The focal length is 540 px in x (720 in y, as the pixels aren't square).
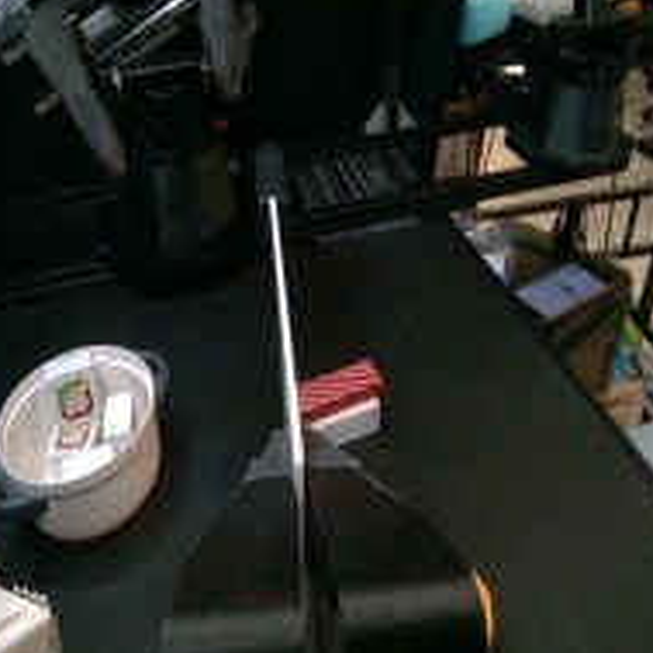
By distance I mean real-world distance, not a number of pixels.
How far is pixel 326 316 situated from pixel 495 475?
247 millimetres

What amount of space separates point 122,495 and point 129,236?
36.8cm

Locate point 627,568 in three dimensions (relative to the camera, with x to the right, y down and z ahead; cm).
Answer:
(21.1, 12.8, 38.8)

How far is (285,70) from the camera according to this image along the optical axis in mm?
886

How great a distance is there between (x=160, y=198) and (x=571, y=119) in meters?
0.578

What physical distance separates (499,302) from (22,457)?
0.503 meters

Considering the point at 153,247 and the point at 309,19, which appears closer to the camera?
the point at 153,247

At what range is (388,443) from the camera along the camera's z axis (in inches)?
19.01

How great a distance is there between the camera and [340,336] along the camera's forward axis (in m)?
0.600

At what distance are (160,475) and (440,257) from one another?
0.420 m

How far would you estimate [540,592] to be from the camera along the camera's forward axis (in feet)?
1.235

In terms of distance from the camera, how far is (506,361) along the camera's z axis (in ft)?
1.840

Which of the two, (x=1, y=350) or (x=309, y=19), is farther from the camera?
(x=309, y=19)

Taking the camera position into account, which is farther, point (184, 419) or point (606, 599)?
point (184, 419)

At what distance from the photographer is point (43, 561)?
0.395 m

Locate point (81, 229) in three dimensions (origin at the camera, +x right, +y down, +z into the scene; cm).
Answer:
(-37.8, -11.2, 81.5)

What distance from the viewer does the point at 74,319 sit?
632mm

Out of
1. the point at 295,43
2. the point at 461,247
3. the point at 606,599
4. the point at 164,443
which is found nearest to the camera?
the point at 606,599

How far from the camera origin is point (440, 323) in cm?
61.2

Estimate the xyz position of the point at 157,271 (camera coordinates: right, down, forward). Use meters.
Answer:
(-0.208, -0.051, 0.655)

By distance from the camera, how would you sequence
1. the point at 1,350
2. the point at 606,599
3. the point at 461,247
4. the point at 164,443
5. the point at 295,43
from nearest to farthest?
the point at 606,599 < the point at 164,443 < the point at 1,350 < the point at 461,247 < the point at 295,43

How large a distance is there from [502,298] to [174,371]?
14.75 inches

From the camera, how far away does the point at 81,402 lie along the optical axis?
0.454m
